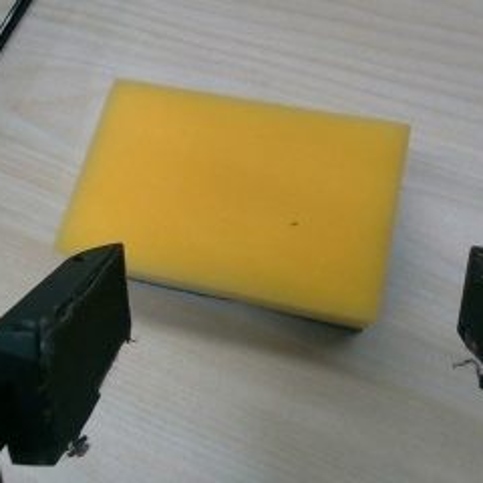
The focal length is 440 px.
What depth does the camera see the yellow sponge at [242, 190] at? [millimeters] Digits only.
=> 146
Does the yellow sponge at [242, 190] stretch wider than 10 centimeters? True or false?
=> False.
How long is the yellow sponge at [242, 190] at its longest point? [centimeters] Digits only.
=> 11
